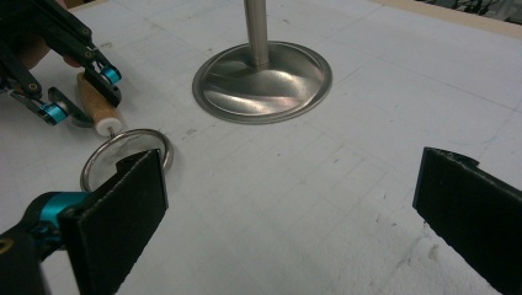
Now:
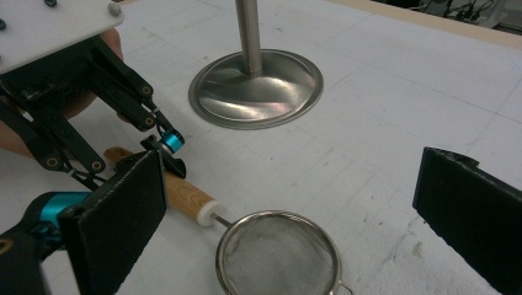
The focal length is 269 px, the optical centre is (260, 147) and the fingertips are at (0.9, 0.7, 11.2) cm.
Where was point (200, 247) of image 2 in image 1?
[203, 247]
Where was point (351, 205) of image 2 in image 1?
[362, 205]
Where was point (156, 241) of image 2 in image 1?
[158, 241]
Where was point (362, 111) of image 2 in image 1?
[373, 106]
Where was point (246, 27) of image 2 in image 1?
[253, 17]
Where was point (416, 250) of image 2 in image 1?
[432, 253]
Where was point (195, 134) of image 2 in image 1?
[199, 128]
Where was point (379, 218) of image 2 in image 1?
[393, 218]
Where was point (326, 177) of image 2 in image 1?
[336, 175]
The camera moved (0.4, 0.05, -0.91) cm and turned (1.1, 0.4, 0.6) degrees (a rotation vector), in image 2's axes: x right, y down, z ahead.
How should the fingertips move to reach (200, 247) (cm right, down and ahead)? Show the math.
In image 1: (203, 247)
Lens distortion: small
Without the rotation = (203, 247) rotated by (-1.1, -0.4, -0.6) degrees = (202, 254)
Shift in y = 254 − 247 = 7 px, too small to triangulate
Depth by eye ≈ 17.6 cm
Right of the camera = (x − centre x) × depth ÷ focal length = (200 − 260) × 17.6 ÷ 269 = -3.9 cm
Down from the camera = (y − centre y) × depth ÷ focal length = (247 − 147) × 17.6 ÷ 269 = 6.5 cm
Offset = (right, down, depth) − fingertips = (-3.9, 6.5, 17.6) − (0.9, 0.7, 11.2) = (-4.8, 5.8, 6.4) cm
Between the fingers? no
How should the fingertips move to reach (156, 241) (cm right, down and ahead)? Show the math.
In image 1: (158, 241)
Lens distortion: small
Without the rotation = (158, 241) rotated by (-1.1, -0.4, -0.6) degrees = (156, 248)
Shift in y = 248 − 241 = 7 px, too small to triangulate
Depth by eye ≈ 18.1 cm
Right of the camera = (x − centre x) × depth ÷ focal length = (156 − 260) × 18.1 ÷ 269 = -7.0 cm
Down from the camera = (y − centre y) × depth ÷ focal length = (241 − 147) × 18.1 ÷ 269 = 6.3 cm
Offset = (right, down, depth) − fingertips = (-7.0, 6.3, 18.1) − (0.9, 0.7, 11.2) = (-7.9, 5.6, 6.9) cm
Between the fingers? no
